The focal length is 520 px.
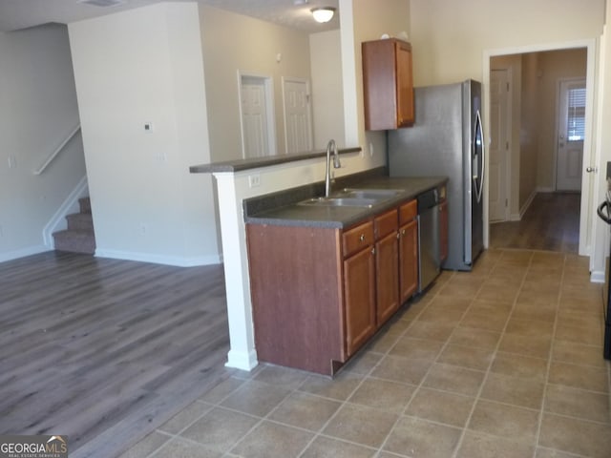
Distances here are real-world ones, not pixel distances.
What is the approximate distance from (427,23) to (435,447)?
14.6 ft

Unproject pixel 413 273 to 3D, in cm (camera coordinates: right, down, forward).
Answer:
(79, 32, 377)

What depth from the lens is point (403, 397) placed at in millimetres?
2557

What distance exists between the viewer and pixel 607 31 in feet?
13.0

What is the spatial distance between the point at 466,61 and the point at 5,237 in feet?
18.1

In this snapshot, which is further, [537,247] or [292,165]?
[537,247]

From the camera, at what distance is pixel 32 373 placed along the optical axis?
306 cm

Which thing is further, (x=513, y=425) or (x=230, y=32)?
(x=230, y=32)

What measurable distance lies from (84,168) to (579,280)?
19.9 feet

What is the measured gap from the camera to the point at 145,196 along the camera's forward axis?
5531mm

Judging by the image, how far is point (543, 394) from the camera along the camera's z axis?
2.51 metres

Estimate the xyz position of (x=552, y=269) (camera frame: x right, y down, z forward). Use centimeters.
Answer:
(218, 36, 456)

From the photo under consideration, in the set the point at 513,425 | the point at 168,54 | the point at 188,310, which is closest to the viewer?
the point at 513,425

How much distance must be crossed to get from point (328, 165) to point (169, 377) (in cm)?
168

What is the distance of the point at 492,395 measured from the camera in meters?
2.53

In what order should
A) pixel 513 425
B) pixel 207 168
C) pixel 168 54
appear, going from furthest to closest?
pixel 168 54 > pixel 207 168 > pixel 513 425

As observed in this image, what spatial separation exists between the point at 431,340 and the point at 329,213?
107 centimetres

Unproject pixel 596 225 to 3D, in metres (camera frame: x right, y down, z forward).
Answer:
(2.34, -0.03, 4.15)

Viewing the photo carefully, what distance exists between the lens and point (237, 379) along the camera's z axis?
2.84 m

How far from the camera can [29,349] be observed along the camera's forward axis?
3412 mm

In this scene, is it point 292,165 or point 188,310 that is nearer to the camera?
point 292,165

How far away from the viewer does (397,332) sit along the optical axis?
3.36 meters

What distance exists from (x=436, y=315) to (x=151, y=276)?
112 inches
